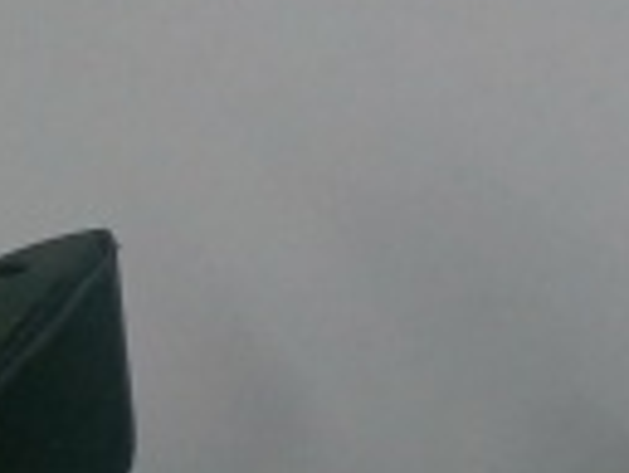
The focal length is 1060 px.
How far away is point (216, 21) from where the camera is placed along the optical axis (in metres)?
0.177

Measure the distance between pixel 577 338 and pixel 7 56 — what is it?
102 millimetres

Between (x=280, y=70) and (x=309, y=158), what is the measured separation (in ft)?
0.060

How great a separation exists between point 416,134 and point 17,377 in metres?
0.093

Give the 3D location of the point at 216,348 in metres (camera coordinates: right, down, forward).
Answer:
(-0.012, 0.015, 0.143)

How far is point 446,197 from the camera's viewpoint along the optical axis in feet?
0.499

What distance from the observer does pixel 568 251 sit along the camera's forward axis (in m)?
0.145

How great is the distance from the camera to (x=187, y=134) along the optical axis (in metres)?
0.164

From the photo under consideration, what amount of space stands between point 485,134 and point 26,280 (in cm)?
8.7

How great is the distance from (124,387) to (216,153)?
0.071m

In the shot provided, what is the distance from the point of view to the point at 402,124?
0.527ft

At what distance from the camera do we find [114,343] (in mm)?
94

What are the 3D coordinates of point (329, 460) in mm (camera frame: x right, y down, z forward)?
(2, 28, 133)

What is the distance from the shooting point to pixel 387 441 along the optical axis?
0.133 meters

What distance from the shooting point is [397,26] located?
17.2 cm

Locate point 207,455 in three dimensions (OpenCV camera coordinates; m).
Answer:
(-0.013, 0.027, 0.135)

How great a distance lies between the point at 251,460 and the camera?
134 mm
